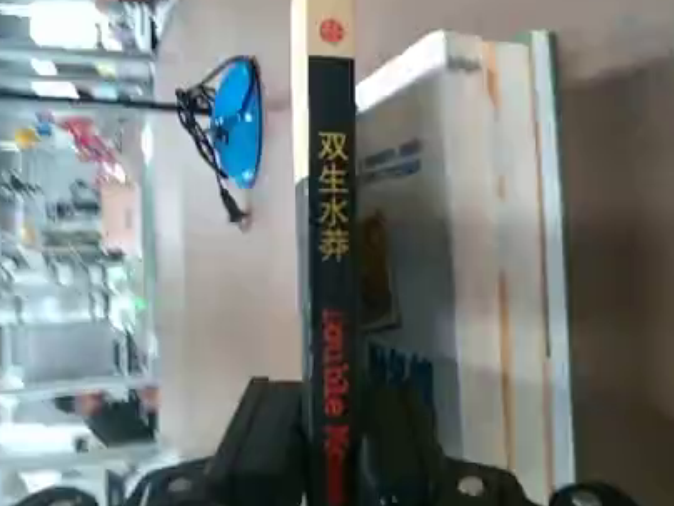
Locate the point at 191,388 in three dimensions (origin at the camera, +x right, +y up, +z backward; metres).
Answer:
(-0.263, -0.243, -1.208)

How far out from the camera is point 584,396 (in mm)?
215

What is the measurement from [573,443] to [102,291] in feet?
12.42

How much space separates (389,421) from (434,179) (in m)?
0.10

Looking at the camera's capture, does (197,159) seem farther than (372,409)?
Yes

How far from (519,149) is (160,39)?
1.63m

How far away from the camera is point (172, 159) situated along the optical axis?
1.45 m

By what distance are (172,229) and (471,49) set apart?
133.6 cm

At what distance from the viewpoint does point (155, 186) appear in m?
1.84

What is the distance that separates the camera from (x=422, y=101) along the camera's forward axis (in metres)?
0.21

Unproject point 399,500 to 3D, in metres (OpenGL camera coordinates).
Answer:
(0.011, -0.041, -0.111)

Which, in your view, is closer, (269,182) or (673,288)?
(673,288)

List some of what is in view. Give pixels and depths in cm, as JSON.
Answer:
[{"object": "white book", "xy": [457, 219], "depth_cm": 20.2}]

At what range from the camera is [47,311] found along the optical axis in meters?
3.72

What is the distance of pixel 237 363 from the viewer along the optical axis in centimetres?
78.9

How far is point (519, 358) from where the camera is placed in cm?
20.9

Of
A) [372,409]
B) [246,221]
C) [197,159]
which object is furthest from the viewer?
[197,159]

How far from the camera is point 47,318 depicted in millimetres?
3747
